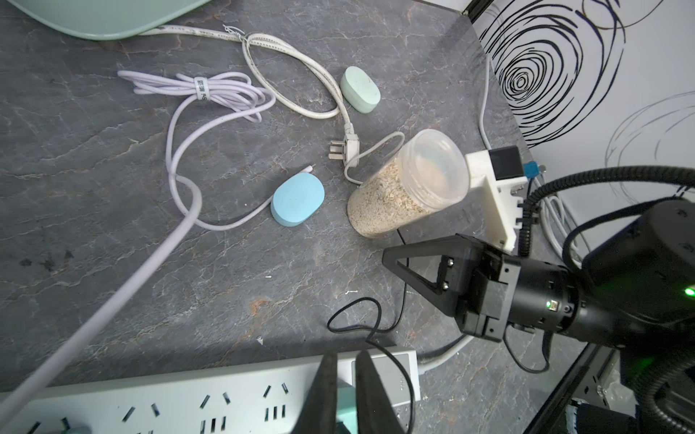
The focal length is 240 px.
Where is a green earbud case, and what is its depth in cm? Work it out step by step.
Location: (360, 90)
Endpoints: (347, 101), (370, 78)
Span in the image = sqrt((370 - 347)^2 + (101 - 78)^2) = 33 px
Actual span ≈ 4.6 cm
Distance from the camera = focal length * actual span / span in the image = 240 * 4.6 / 33 = 33.5 cm
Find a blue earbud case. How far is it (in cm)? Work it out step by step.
Location: (298, 198)
Endpoints: (273, 216), (320, 182)
Span in the image = sqrt((320 - 273)^2 + (216 - 182)^2) = 58 px
Actual span ≈ 6.1 cm
Distance from the camera = focal length * actual span / span in the image = 240 * 6.1 / 58 = 25.2 cm
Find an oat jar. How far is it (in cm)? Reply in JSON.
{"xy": [406, 187], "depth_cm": 21.1}
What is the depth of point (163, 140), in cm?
23.1
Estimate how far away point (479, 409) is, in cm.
30.4
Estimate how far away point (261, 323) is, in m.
0.225
